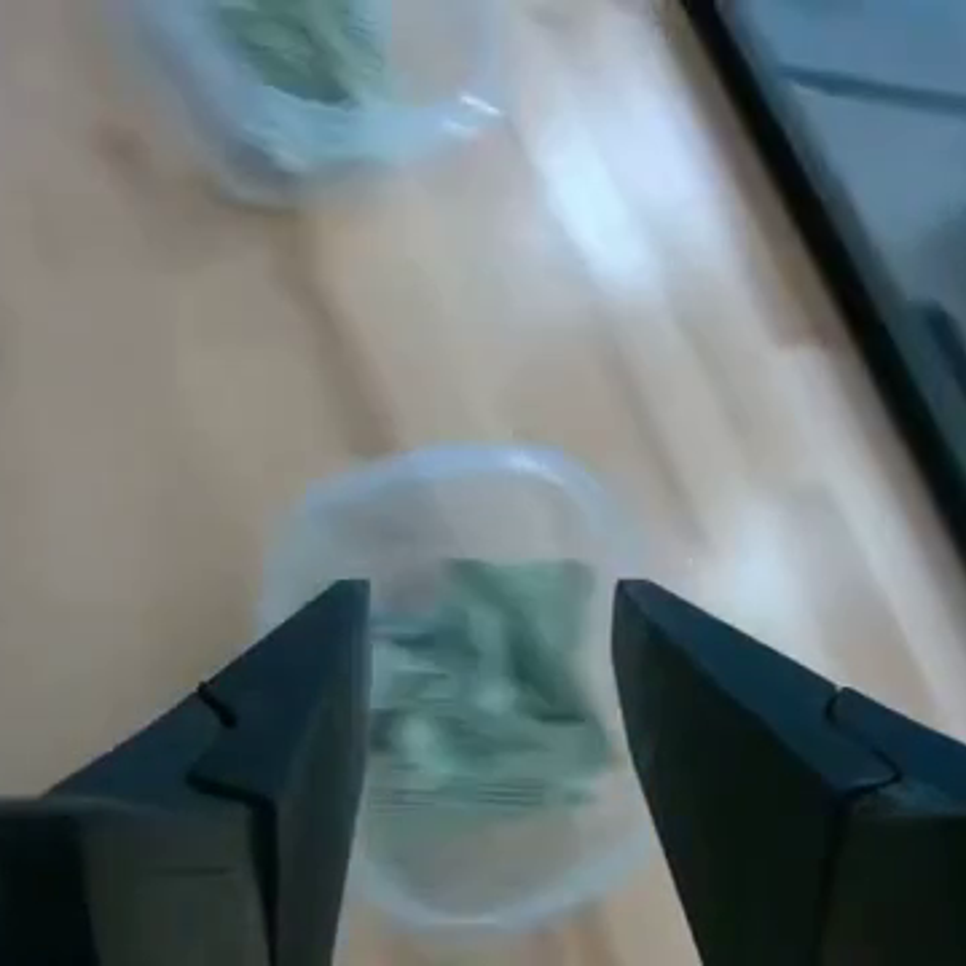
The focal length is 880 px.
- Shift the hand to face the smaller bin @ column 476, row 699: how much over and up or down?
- left: 0.1 cm; down: 5.0 cm
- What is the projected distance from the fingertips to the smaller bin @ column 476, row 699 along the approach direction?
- about 5.7 cm
